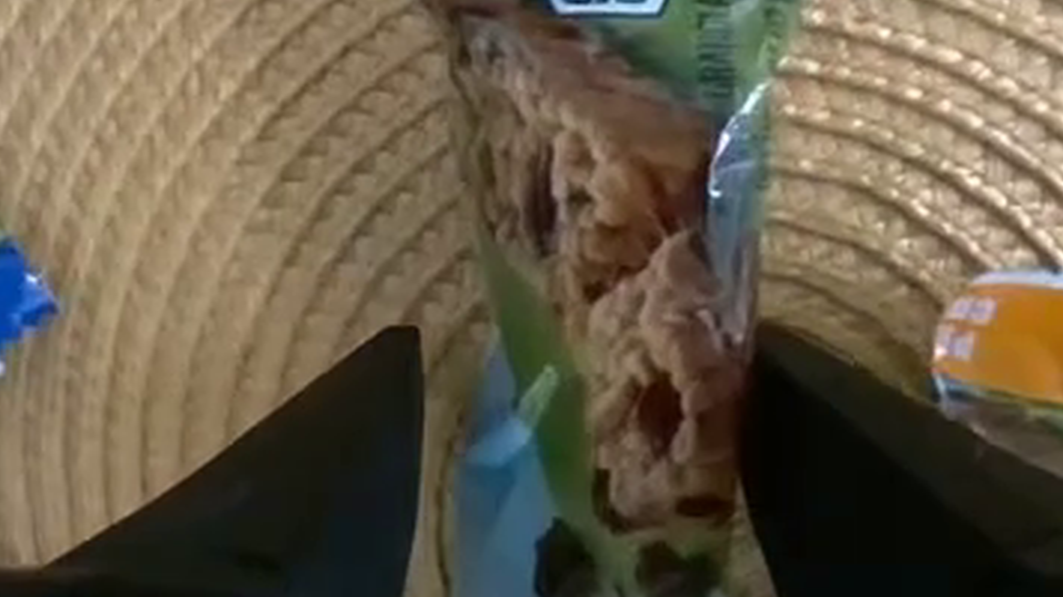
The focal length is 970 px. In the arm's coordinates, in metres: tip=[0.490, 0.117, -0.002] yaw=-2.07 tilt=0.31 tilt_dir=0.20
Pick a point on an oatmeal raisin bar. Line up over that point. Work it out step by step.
Oatmeal raisin bar: pixel (619, 225)
Where the gripper would land: (570, 363)
Offset right in the image: about 0.006 m
Offset up in the image: about 0.019 m
Image right, in the arm's axes = (cos(yaw), sin(yaw)) = (cos(-2.07), sin(-2.07)) = (-0.479, -0.878)
Image up, in the arm's axes = (-sin(yaw), cos(yaw)) = (0.878, -0.479)
Move = offset right * image right + offset up * image up = 0.006 * (-0.479, -0.878) + 0.019 * (0.878, -0.479) = (0.014, -0.014) m
Target = tip + move = (0.490, 0.117) + (0.014, -0.014) = (0.504, 0.103) m
Distance to move = sqrt(0.014^2 + (-0.014)^2) = 0.01980 m
Lined up before moving (within 0.02 m)? 0.01980 < 0.02, so yes
